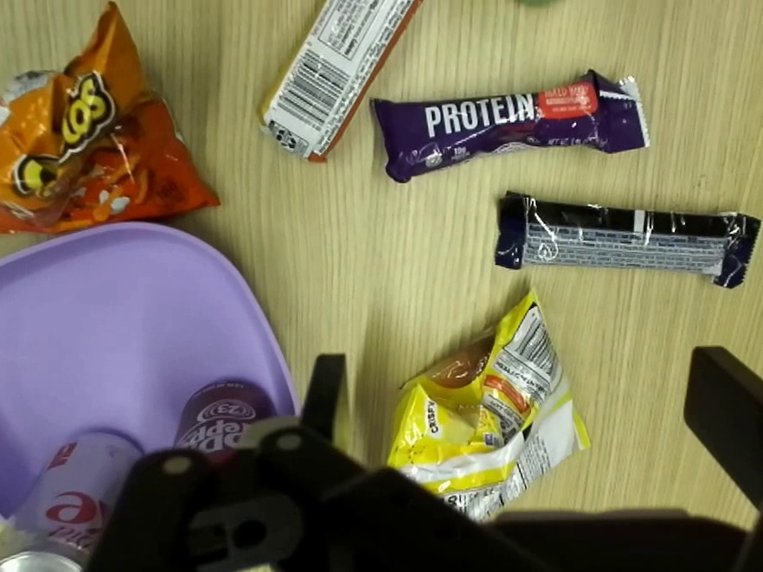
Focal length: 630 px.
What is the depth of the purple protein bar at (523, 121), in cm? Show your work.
Physical size ≈ 14.4 cm
Opposite edges: (383, 142), (641, 105)
Apparent size = √((641 − 383)² + (142 − 105)²) = 261 px
Depth = focal length × physical size / apparent size = 630 × 14.4 / 261 = 34.8 cm
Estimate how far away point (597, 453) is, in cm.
44.3
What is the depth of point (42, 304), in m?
0.354
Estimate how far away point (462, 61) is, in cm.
34.7
